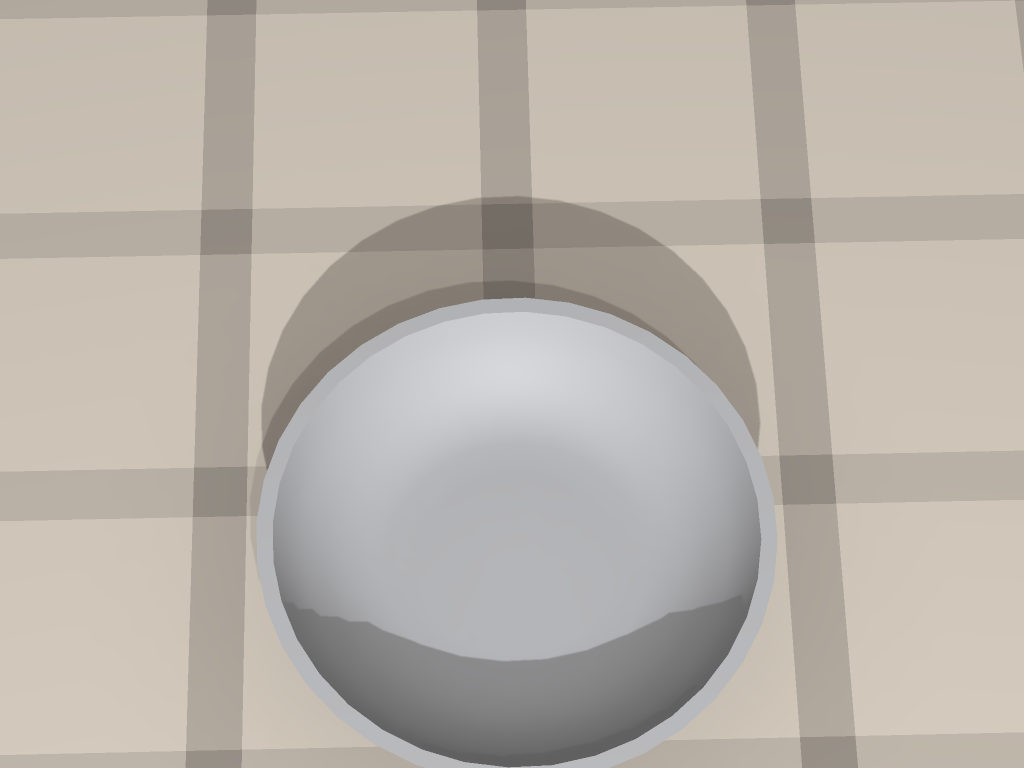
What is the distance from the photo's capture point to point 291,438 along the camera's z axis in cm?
48.8

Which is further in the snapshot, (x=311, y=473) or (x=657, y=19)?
(x=657, y=19)

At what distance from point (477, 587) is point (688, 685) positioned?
4.6 centimetres

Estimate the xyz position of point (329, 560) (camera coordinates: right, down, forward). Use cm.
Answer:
(-3.4, 3.3, 49.1)

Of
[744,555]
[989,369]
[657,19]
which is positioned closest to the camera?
[744,555]

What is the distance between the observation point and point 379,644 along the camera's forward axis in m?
0.49

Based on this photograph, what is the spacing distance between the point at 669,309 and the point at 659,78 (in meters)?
0.05

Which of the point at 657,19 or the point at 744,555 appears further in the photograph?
the point at 657,19

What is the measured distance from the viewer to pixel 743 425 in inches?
19.28

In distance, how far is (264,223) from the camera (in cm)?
53.0

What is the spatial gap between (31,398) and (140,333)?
0.082ft

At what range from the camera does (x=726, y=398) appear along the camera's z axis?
0.49 m

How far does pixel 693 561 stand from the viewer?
493 millimetres

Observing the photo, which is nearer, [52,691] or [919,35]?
[52,691]

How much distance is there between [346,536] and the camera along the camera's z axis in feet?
1.62

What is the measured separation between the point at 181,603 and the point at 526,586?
65 millimetres

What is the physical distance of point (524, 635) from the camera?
49.0 cm

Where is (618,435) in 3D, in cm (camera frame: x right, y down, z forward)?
(2.0, 1.0, 50.4)

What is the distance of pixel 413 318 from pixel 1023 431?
0.12 metres

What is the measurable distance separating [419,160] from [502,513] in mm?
81

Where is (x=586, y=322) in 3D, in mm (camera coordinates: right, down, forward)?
(14, -12, 499)

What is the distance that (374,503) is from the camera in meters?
0.50

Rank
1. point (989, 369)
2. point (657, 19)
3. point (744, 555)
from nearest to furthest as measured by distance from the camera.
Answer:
point (744, 555)
point (989, 369)
point (657, 19)
